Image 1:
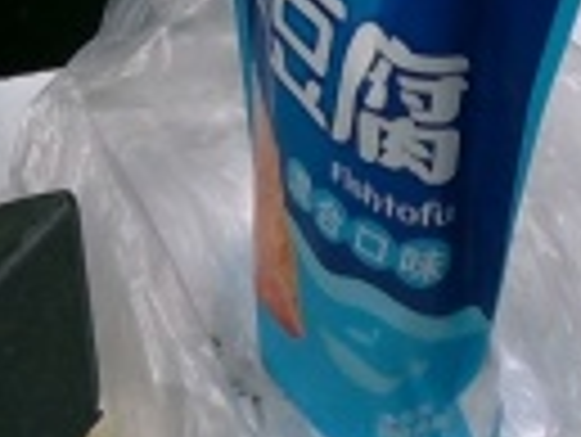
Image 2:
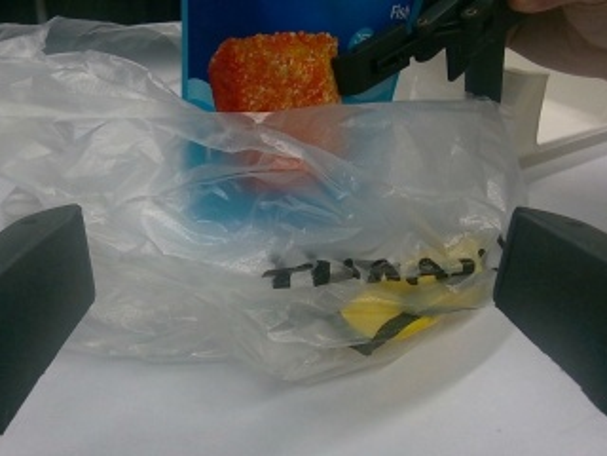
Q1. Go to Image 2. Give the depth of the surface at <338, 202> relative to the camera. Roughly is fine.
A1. approx. 158 millimeters

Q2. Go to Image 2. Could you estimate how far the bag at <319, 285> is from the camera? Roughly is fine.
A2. approx. 156 millimeters

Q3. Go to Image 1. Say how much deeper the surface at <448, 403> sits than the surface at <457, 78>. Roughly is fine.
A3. approx. 73 millimeters

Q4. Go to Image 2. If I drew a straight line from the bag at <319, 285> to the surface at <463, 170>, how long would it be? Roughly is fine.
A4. approx. 100 millimeters

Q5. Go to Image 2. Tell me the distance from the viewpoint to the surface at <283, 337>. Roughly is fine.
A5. approx. 146 millimeters

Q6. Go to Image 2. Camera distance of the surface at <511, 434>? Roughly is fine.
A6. approx. 169 millimeters

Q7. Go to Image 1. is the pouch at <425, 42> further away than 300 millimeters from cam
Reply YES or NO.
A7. NO

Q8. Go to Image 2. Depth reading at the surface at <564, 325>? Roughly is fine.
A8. approx. 77 millimeters

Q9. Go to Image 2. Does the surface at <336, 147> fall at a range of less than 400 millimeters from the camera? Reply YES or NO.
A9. YES

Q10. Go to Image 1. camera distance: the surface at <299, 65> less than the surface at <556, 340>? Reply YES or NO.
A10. YES

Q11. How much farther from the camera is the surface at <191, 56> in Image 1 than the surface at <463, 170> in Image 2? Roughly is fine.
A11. 156 millimeters

